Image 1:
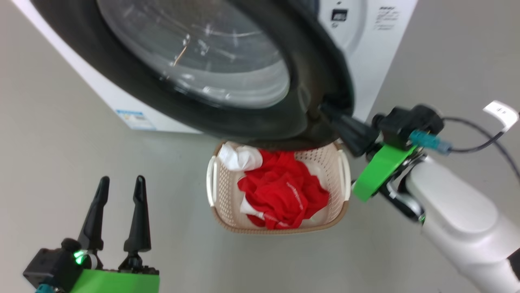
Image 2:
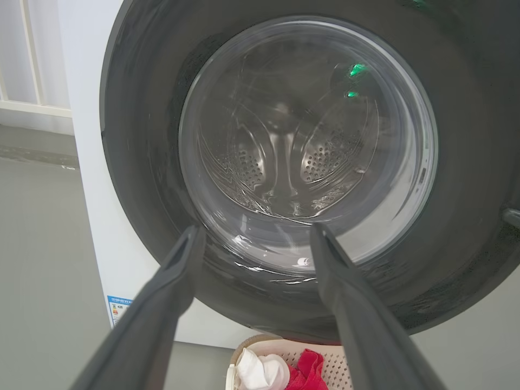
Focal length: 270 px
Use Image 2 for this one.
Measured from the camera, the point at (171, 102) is 318 mm away.
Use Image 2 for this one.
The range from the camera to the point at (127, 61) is 272 mm.
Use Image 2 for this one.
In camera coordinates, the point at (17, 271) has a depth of 645 mm.
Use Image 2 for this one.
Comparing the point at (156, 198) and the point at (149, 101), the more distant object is the point at (156, 198).
